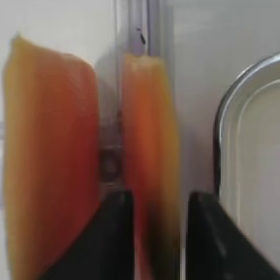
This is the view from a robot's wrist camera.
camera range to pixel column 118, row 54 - 18.6 centimeters
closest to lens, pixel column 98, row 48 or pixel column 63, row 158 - Pixel column 63, row 158
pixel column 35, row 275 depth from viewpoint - 10.3 centimeters
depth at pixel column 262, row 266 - 8.5 centimeters
